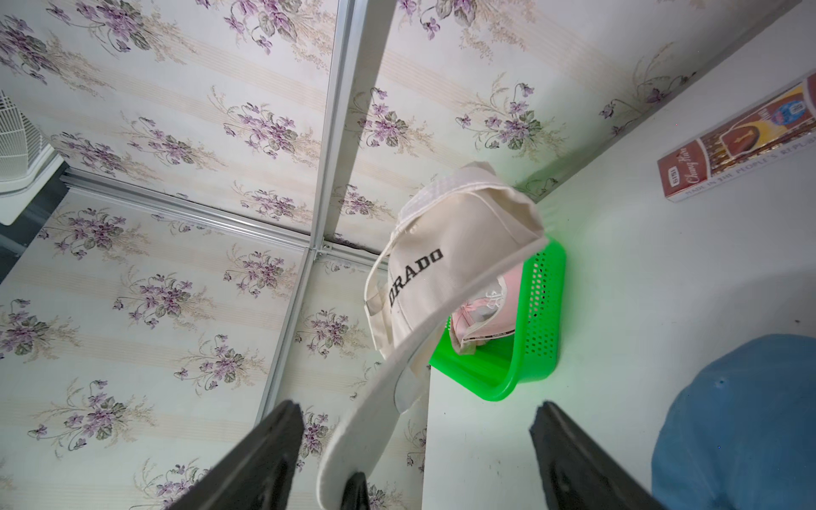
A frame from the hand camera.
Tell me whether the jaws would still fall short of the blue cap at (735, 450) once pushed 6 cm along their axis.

No.

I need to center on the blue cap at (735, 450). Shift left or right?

Right.

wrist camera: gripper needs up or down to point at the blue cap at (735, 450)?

Down.

